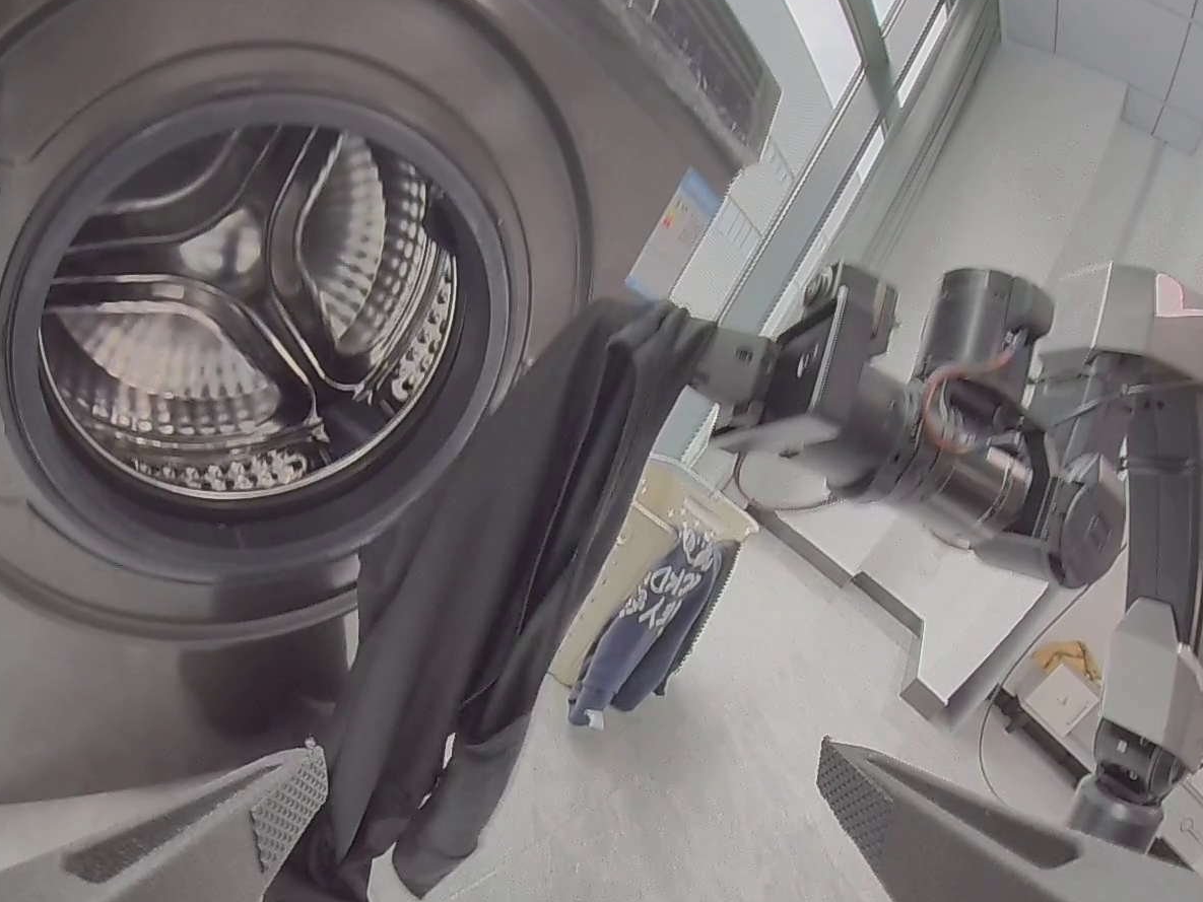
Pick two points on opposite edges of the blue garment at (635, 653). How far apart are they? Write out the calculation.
Real size ≈ 34.0 cm
Endpoints: (587, 725), (714, 540)
Size in pixels = √((714 - 587)² + (725 - 540)²) = 224 px
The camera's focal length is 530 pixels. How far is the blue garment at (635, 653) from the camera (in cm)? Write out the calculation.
Depth = focal length × real size / size in pixels = 530 × 34.0 / 224 = 80.4 cm
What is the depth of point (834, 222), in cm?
189.0
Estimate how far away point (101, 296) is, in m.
0.389
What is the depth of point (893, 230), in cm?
194.6
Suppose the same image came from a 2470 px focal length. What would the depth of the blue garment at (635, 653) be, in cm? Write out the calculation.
Depth = focal length × real size / size in pixels = 2470 × 34.0 / 224 = 374.9 cm
